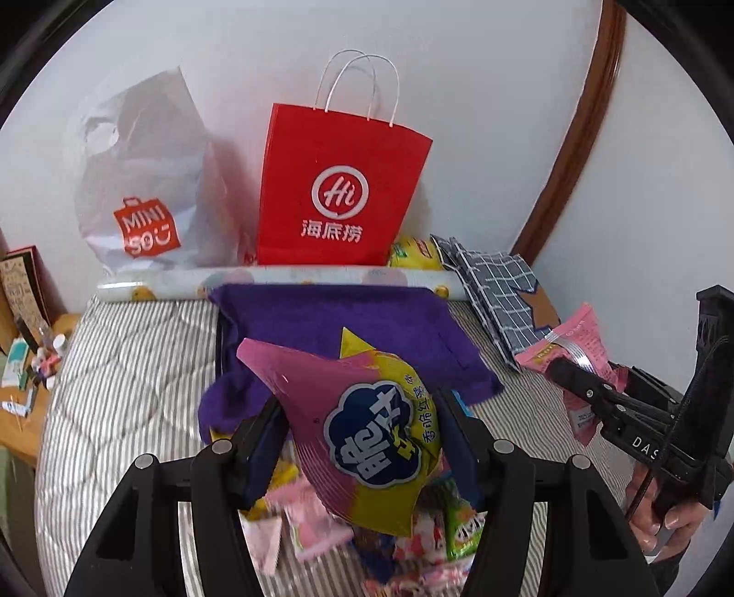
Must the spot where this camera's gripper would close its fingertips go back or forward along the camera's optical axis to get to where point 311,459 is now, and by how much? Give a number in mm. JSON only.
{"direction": "back", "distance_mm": 40}

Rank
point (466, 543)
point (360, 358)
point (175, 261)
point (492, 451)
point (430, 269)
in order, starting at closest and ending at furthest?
1. point (492, 451)
2. point (360, 358)
3. point (466, 543)
4. point (175, 261)
5. point (430, 269)

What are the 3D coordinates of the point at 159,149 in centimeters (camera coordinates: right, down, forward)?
(-22.8, -19.2, 21.3)

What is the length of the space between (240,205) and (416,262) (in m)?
0.345

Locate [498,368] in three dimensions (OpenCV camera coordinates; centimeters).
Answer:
(22.6, 8.2, 42.2)

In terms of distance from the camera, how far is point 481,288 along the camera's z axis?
47.2 cm

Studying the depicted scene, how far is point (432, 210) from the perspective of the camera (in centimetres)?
57.3

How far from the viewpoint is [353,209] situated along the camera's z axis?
0.405m

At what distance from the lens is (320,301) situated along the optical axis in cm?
40.7

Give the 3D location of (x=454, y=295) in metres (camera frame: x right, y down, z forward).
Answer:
(0.179, -0.044, 0.522)

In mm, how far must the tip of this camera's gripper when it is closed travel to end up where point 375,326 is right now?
282

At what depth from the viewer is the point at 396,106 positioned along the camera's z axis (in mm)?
386

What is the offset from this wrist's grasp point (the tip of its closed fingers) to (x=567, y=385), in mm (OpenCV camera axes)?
(139, 10, 20)

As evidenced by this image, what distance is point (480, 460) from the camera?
6.7 cm

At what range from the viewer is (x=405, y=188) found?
1.304 feet

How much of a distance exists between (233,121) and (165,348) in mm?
353

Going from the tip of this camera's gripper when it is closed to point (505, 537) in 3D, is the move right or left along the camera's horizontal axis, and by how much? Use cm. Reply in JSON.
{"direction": "right", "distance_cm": 3.1}

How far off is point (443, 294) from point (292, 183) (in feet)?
1.057

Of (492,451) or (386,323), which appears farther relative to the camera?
(386,323)

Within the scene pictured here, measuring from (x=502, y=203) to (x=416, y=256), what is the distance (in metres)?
0.301

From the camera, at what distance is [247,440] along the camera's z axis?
0.076 meters

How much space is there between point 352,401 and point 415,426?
0.087 ft

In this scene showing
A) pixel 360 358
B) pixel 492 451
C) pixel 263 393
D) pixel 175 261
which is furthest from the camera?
pixel 175 261

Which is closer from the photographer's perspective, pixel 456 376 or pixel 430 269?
pixel 456 376

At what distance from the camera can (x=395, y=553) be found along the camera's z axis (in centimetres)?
17.4

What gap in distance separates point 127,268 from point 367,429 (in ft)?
1.363

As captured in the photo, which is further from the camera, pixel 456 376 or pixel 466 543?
pixel 456 376
